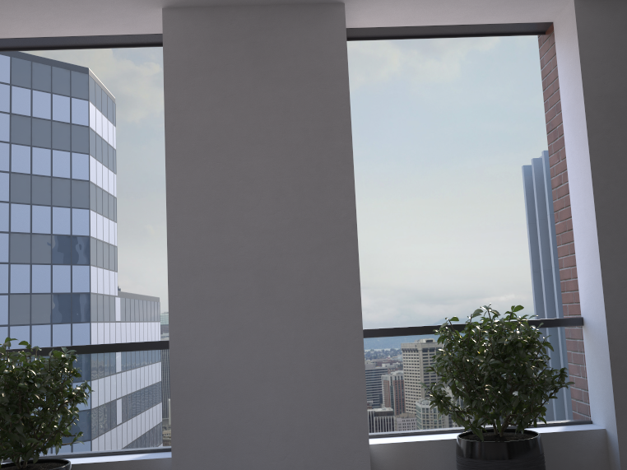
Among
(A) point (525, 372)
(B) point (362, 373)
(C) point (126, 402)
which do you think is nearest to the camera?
(A) point (525, 372)

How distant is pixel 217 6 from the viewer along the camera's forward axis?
4.01m

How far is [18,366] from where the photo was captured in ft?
11.2

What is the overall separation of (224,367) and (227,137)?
3.96 ft

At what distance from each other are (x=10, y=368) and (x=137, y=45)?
2.08 m

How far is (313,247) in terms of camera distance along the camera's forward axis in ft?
12.7

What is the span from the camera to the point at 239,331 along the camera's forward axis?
12.5 feet

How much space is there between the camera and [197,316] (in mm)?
3820

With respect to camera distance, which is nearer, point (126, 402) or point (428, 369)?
point (428, 369)

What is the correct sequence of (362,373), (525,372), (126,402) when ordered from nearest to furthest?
(525,372) < (362,373) < (126,402)

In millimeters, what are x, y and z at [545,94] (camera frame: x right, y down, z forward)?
(1489, -901, 4587)

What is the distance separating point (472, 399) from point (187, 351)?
1.46 metres

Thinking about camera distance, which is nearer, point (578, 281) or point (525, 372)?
point (525, 372)

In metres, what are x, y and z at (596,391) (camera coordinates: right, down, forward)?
(1.58, 0.87, 4.00)

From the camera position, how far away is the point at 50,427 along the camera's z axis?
361cm

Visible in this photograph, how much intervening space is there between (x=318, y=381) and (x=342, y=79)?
1.62 meters

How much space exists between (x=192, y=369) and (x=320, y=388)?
0.66 meters

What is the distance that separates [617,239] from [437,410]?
4.49ft

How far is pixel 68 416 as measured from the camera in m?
3.55

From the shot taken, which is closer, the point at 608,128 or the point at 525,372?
the point at 525,372

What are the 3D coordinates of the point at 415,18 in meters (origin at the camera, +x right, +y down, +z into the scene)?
(0.60, -1.28, 4.26)

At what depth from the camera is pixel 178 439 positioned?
12.3ft

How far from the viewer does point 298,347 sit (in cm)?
380
